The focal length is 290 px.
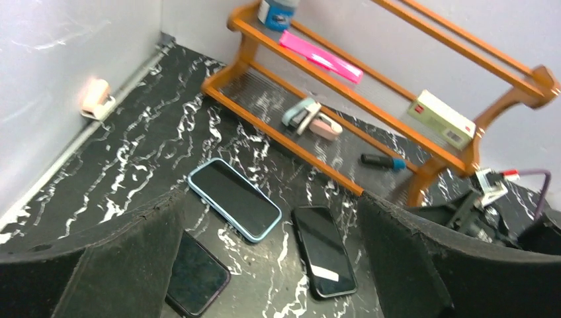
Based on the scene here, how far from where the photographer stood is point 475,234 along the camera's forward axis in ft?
1.32

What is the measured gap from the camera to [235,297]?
374 mm

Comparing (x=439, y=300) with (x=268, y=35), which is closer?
(x=439, y=300)

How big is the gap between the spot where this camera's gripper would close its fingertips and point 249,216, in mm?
302

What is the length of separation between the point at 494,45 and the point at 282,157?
500 millimetres

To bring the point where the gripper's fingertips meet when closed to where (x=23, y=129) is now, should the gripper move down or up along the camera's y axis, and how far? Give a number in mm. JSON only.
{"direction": "up", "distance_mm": 58}

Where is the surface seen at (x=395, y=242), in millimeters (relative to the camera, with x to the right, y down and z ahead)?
(43, 29, 102)

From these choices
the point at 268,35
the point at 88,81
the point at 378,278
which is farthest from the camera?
the point at 268,35

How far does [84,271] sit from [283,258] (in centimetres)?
38.4

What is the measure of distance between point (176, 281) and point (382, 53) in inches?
23.75

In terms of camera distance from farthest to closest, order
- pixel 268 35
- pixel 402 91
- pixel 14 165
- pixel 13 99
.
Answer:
pixel 402 91, pixel 268 35, pixel 14 165, pixel 13 99

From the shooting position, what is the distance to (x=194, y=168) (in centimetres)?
47.6

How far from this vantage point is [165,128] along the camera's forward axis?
1.660ft

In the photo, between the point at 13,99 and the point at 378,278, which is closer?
the point at 378,278

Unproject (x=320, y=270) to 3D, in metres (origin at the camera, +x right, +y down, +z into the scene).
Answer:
(0.068, 0.162, 0.426)

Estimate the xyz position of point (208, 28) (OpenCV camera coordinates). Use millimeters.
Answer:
(-155, -311, 662)

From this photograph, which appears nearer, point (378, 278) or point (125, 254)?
point (125, 254)

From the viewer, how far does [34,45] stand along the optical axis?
0.33 metres

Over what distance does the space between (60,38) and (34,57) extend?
0.161ft

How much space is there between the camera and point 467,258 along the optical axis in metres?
0.06

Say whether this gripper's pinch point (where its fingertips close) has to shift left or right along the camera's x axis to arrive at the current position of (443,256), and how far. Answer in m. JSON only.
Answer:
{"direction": "right", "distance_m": 0.046}

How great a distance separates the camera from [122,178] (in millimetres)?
422

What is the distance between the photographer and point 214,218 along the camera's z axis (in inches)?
17.02

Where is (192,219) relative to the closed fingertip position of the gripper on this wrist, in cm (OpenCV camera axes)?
(-12.0, 6.7, 27.1)

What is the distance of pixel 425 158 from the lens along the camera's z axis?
733mm

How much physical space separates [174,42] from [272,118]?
31.9 cm

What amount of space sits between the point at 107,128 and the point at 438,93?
0.71 meters
